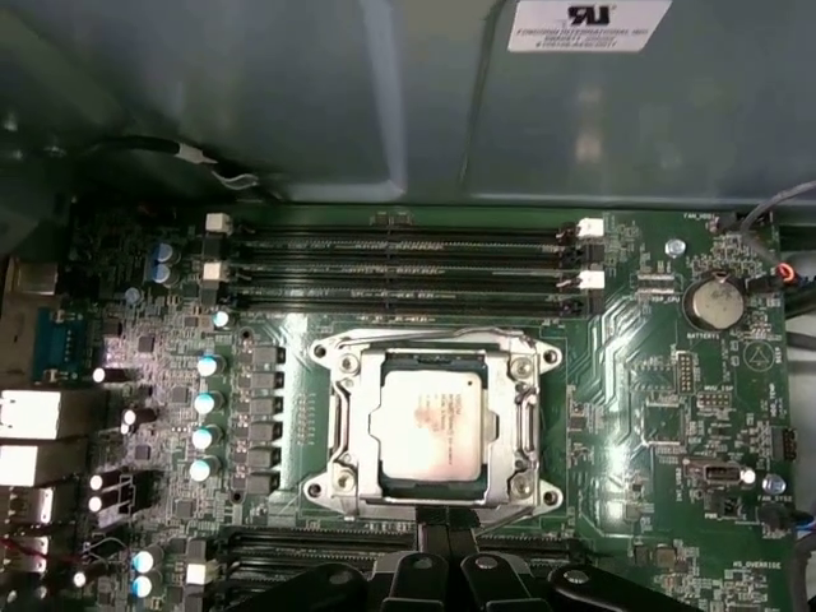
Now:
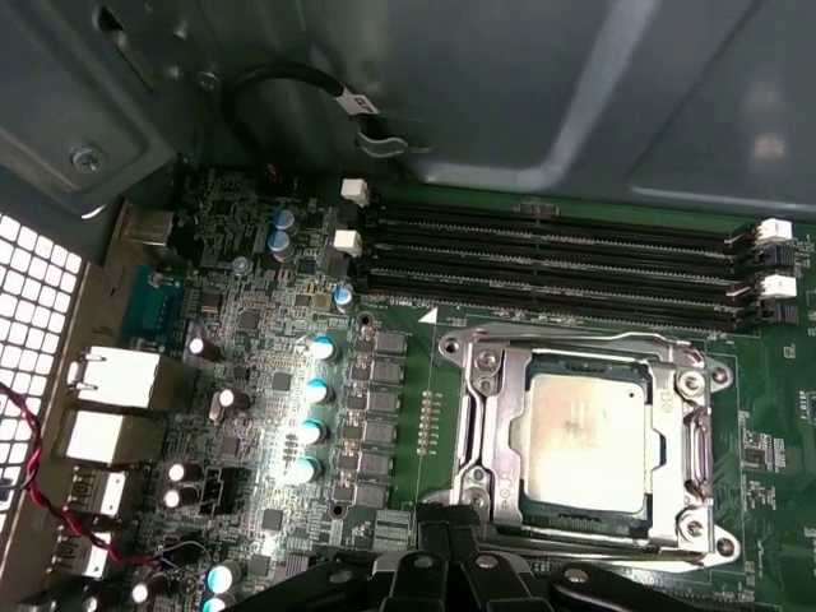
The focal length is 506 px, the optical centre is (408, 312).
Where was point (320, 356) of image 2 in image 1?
[205, 373]
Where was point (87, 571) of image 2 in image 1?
[33, 568]
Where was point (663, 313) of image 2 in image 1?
[502, 306]
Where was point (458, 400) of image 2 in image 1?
[328, 398]
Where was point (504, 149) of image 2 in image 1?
[347, 174]
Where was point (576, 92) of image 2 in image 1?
[380, 136]
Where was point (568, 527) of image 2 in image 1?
[421, 496]
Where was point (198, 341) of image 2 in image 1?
[99, 370]
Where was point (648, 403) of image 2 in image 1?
[485, 388]
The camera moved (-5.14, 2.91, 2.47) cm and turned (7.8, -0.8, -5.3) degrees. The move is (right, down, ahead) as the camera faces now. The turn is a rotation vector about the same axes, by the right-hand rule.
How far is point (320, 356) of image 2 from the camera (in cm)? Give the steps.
In image 1: (205, 373)
Lens distortion: small
With the camera's turn undone = (205, 373) rotated by (-7.8, 0.8, 5.3) degrees = (200, 425)
Disparity in x = 200 - 320 = -120 px
Pixels from centre = 200 - 408 = -208 px
Depth = (focal length * move right - pixels from centre * move ahead) / disparity = (506 * (-5.14) - (-208) * 2.47) / (-120) = (-2600.84 - (-513.76)) / (-120) = -2087.08 / (-120) = 17.4 cm
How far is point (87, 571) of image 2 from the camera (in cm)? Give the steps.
In image 1: (33, 568)
Lens distortion: small
With the camera's turn undone = (33, 568) rotated by (-7.8, 0.8, 5.3) degrees = (-12, 618)
Disparity in x = -12 - 87 = -99 px
Pixels from centre = -12 - 408 = -420 px
Depth = (focal length * move right - pixels from centre * move ahead) / disparity = (506 * (-5.14) - (-420) * 2.47) / (-99) = (-2600.84 - (-1037.4)) / (-99) = -1563.44 / (-99) = 15.8 cm
